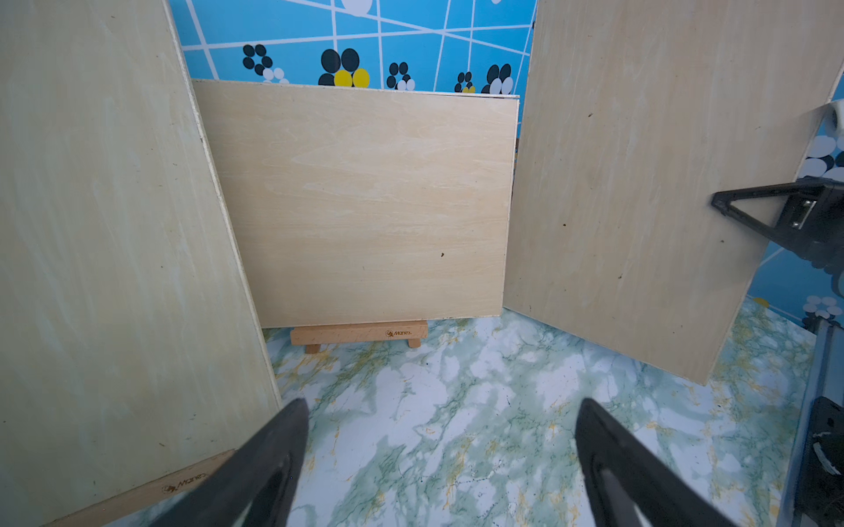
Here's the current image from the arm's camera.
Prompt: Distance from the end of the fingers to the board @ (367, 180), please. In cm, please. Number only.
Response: 34.4

